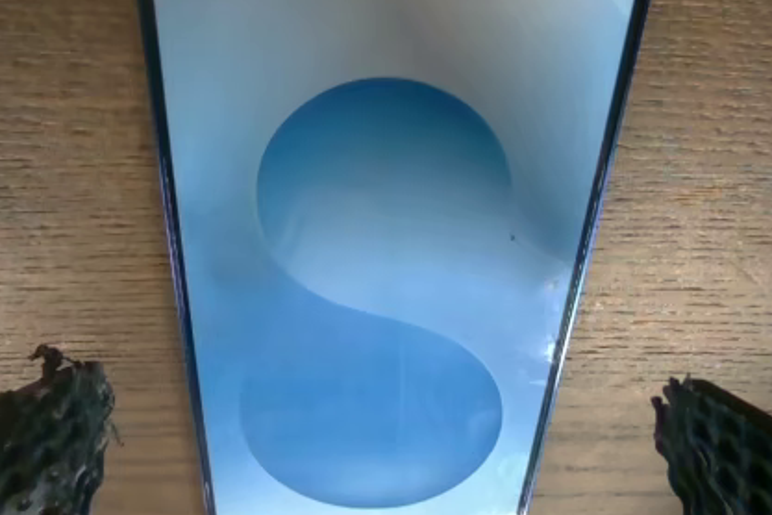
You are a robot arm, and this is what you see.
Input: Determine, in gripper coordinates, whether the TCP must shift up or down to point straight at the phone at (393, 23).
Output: up
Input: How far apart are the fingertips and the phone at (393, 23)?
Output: 6.0 cm
